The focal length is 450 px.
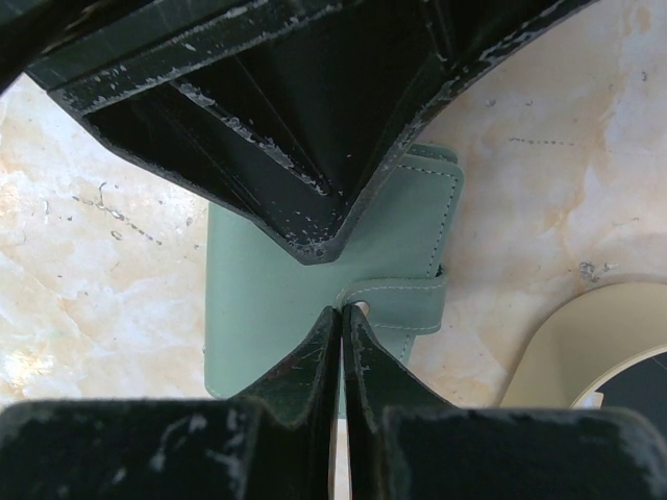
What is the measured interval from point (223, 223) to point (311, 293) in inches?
1.44

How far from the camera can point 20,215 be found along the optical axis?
161mm

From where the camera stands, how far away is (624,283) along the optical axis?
0.157 m

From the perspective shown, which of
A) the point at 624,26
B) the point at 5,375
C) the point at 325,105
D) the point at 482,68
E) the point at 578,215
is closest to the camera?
the point at 482,68

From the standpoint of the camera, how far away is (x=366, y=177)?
3.89 inches

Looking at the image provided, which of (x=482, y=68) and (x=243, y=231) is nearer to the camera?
(x=482, y=68)

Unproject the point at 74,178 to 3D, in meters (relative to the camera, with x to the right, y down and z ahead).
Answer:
(-0.087, -0.024, 0.154)

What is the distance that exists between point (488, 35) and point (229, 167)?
64 mm

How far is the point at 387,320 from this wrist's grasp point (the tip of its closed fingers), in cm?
1.6

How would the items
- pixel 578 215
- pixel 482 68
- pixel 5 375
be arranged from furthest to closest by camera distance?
pixel 5 375 → pixel 578 215 → pixel 482 68

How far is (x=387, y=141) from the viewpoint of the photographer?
3.42 inches

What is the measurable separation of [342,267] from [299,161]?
5.6 cm

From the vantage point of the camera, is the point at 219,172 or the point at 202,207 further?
the point at 202,207

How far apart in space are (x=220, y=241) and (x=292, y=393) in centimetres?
7.9

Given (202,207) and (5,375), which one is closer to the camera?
(202,207)

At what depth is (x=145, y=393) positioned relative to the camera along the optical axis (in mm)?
195

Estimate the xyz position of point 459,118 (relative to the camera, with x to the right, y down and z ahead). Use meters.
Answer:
(0.040, -0.042, 0.141)

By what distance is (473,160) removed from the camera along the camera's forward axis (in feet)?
0.482

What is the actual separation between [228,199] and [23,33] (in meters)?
0.056

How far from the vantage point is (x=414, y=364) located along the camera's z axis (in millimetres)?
184

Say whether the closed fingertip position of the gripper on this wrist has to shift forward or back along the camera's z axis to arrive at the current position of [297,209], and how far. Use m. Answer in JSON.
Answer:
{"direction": "back", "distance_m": 0.035}

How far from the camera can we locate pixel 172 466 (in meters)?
0.031

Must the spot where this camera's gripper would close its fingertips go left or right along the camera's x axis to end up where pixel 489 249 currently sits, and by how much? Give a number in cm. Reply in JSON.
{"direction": "right", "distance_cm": 5.3}

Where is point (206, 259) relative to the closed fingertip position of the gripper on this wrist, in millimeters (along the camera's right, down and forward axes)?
(-46, -18, 6)

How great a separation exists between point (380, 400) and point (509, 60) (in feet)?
0.362

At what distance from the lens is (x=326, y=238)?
0.404ft

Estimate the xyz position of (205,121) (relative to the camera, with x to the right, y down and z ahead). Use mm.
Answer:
(-26, -27, 94)
